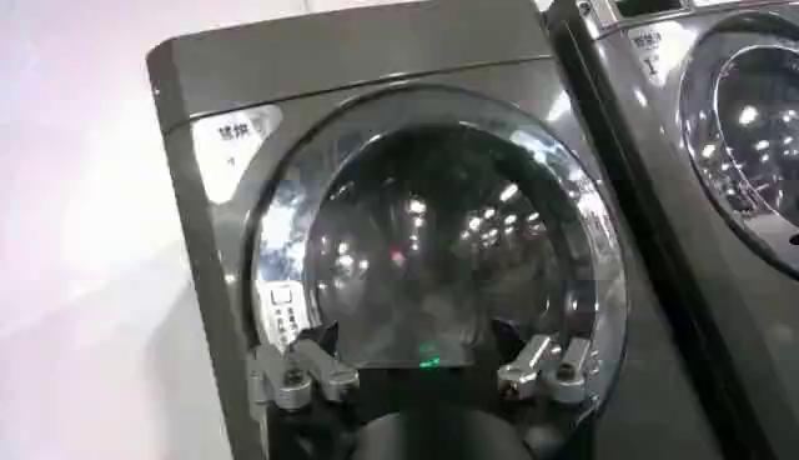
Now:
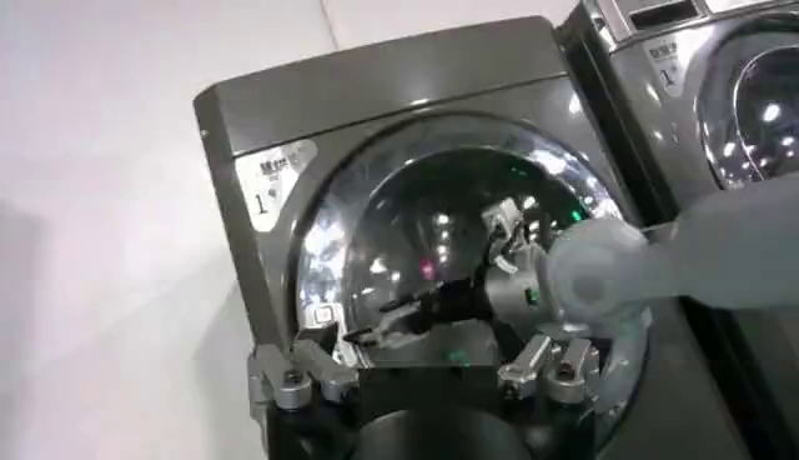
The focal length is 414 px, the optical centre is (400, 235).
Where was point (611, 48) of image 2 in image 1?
[595, 34]
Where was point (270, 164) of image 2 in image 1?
[229, 129]
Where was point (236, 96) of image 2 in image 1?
[195, 54]
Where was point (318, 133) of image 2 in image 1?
[285, 99]
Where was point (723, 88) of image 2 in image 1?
[705, 82]
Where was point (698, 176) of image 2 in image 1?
[681, 175]
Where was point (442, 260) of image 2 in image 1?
[414, 246]
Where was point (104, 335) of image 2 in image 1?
[46, 322]
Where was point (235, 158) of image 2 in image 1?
[192, 120]
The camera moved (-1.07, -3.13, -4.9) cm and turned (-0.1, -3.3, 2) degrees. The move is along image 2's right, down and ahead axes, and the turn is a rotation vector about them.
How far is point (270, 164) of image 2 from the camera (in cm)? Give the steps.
Same point in image 1: (229, 129)
Lens distortion: small
With the camera's turn undone = (229, 129) rotated by (0.1, 3.3, -2) degrees = (253, 136)
Shift in y = 136 - 164 = -28 px
Pixels from centre = 136 - 235 = -99 px
Depth = (focal length · move down - pixels from centre · move ahead) / shift = (414 · (-3.13) - (-99) · (-4.9)) / (-28) = (-1295.82 - 485.1) / (-28) = -1780.92 / (-28) = 63.6 cm
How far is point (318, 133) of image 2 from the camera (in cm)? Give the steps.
Same point in image 1: (285, 99)
Lens distortion: small
With the camera's turn undone = (285, 99) rotated by (0.1, 3.3, -2) degrees = (306, 104)
Shift in y = 104 - 133 = -29 px
Pixels from centre = 104 - 235 = -131 px
Depth = (focal length · move down - pixels from centre · move ahead) / shift = (414 · (-3.13) - (-131) · (-4.9)) / (-29) = (-1295.82 - 641.9) / (-29) = -1937.72 / (-29) = 66.8 cm
